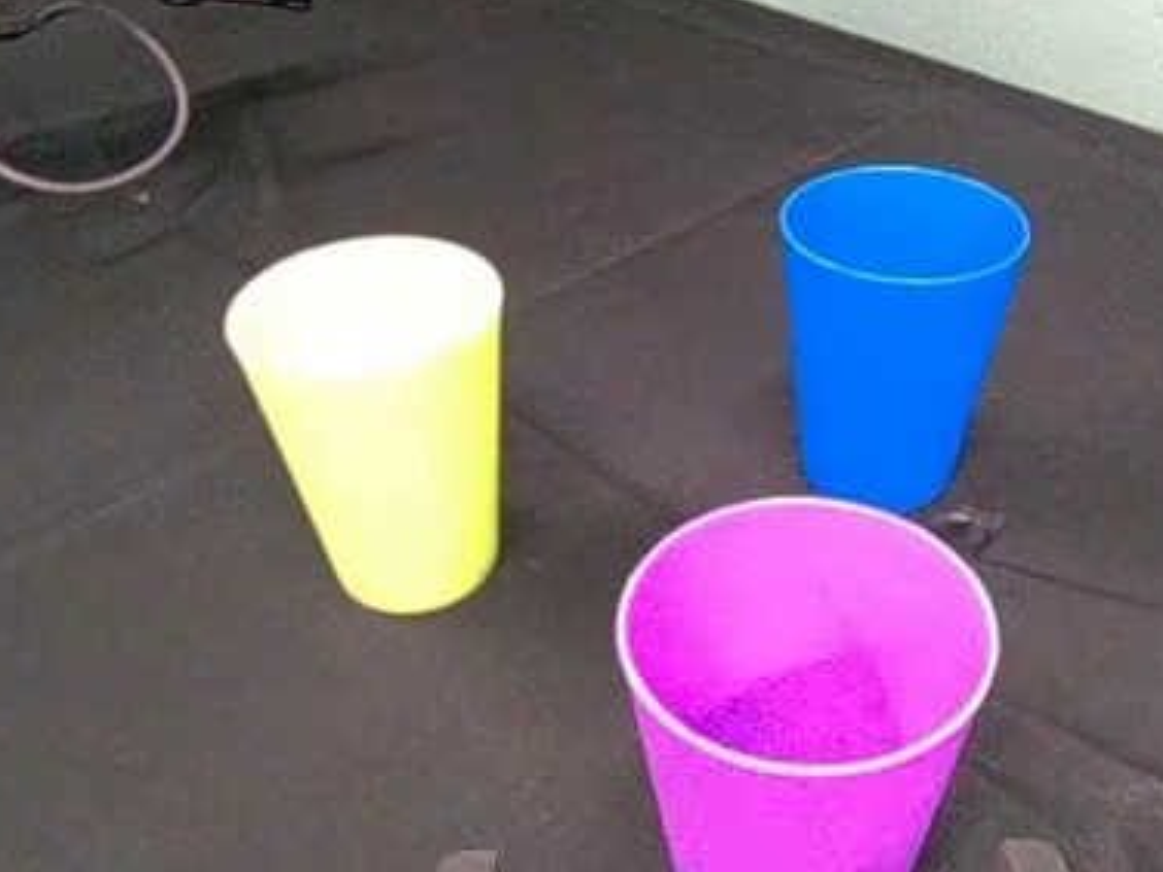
Operator: How wide is the yellow-green cup at [416, 502] where the fingers would close on it (centimetres)? Format: JSON
Robot: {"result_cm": 5.4}
Operator: Can u tell how long the yellow-green cup at [416, 502] is
Report lengths in centimetres. Format: JSON
Robot: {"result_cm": 9.2}
Operator: What's the range from the camera to the yellow-green cup at [416, 502] (centimetres)? Format: JSON
Robot: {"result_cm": 29.3}
